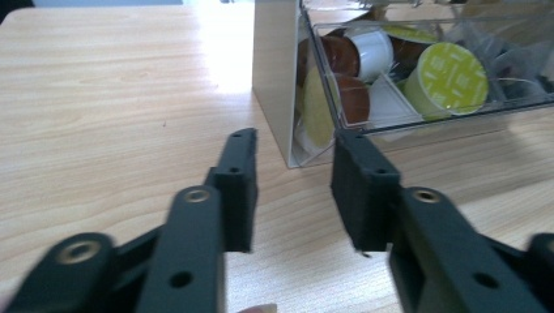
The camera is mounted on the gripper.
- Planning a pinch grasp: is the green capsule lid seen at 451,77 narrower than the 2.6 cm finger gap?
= nope
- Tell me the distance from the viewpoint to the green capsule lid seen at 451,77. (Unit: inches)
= 7.6
